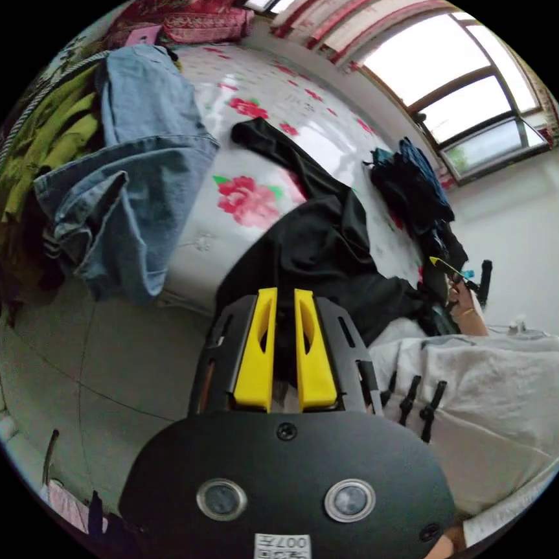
The spot at pixel 184,362 sits 37 inches from the camera.
The spot at pixel 185,387 sits 36 inches from the camera.
The spot at pixel 190,369 sits 38 inches from the camera.
The spot at pixel 355,143 sits 34 inches from the camera.
The spot at pixel 365,135 sits 42 inches from the camera.
The spot at pixel 242,153 sits 16 inches from the camera.
The estimated distance from the spot at pixel 190,369 to the spot at pixel 355,143 is 67 inches.
From the spot at pixel 254,436 to the spot at pixel 365,135 it is 67 inches.
